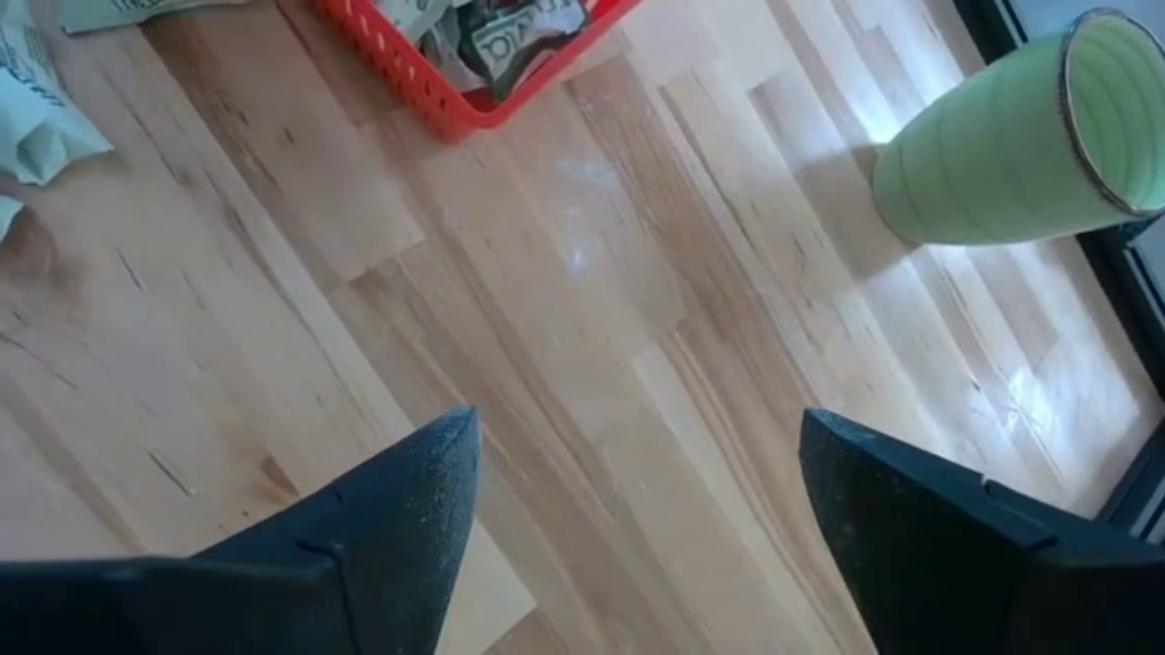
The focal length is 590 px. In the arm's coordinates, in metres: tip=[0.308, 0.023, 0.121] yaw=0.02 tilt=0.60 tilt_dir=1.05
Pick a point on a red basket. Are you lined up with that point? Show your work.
Red basket: at (455, 111)
Spot straight below the gripper: (504, 421)
Offset right in the image ≈ -0.029 m
Offset up in the image ≈ 0.100 m
Image right, in the arm's axes = (cos(yaw), sin(yaw)) = (cos(0.02), sin(0.02)) = (1.000, 0.020)
Image up, in the arm's axes = (-sin(yaw), cos(yaw)) = (-0.020, 1.000)
Move = offset right * image right + offset up * image up = -0.029 * (1.000, 0.020) + 0.100 * (-0.020, 1.000) = (-0.031, 0.099) m
New position = tip + move = (0.308, 0.023) + (-0.031, 0.099) = (0.277, 0.122) m
Length of the move = sqrt((-0.031)^2 + 0.099^2) = 0.104 m
Lined up (within 0.02 m)? 0.104 >= 0.02, so no
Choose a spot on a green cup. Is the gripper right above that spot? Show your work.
Green cup: at (1025, 162)
Spot straight below the gripper: (504, 421)
Offset right in the image ≈ 0.196 m
Offset up in the image ≈ 0.105 m
Image right, in the arm's axes = (cos(yaw), sin(yaw)) = (cos(0.02), sin(0.02)) = (1.000, 0.020)
Image up, in the arm's axes = (-sin(yaw), cos(yaw)) = (-0.020, 1.000)
Move = offset right * image right + offset up * image up = 0.196 * (1.000, 0.020) + 0.105 * (-0.020, 1.000) = (0.194, 0.109) m
New position = tip + move = (0.308, 0.023) + (0.194, 0.109) = (0.502, 0.132) m
Length of the move = sqrt(0.194^2 + 0.109^2) = 0.223 m
Lined up (within 0.02 m)? 0.223 >= 0.02, so no
